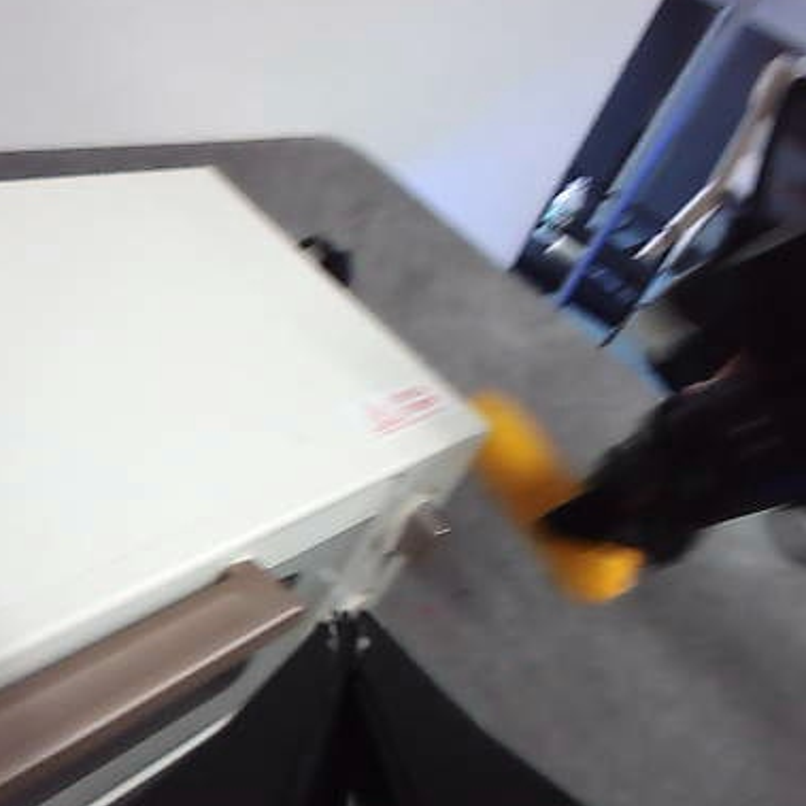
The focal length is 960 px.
Fingertips to the handle at (x=77, y=694): how far, in centimeters?
Answer:
16.4
